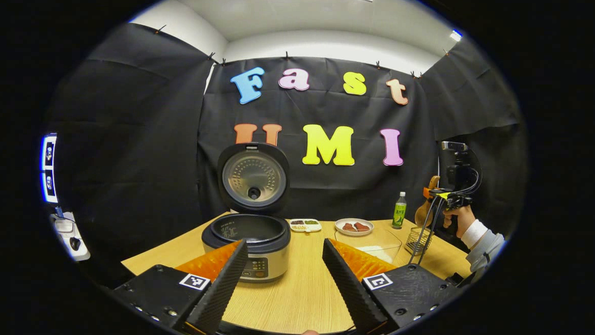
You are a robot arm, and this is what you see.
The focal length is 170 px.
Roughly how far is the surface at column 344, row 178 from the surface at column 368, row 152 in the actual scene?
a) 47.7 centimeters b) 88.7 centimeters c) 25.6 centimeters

c

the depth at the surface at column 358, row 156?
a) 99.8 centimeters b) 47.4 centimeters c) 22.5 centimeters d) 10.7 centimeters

a

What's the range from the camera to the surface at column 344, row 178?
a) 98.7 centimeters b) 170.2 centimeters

a

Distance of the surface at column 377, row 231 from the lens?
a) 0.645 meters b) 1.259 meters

a

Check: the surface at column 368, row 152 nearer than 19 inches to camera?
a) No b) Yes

a

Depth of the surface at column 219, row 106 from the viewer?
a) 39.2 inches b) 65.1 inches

a

